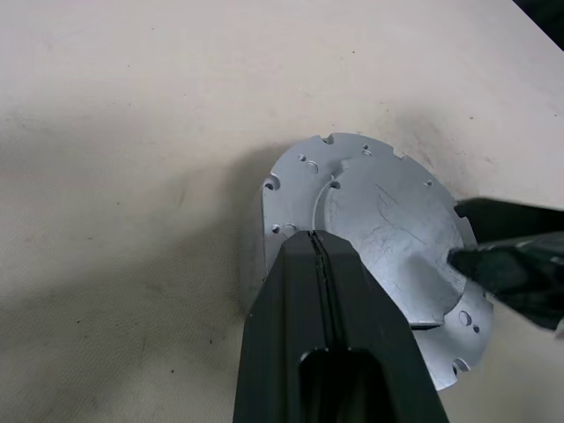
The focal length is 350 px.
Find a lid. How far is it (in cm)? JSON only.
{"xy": [380, 238], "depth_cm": 11.5}
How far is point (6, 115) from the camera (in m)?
0.122
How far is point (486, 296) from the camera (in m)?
0.126
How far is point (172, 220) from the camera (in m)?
0.132
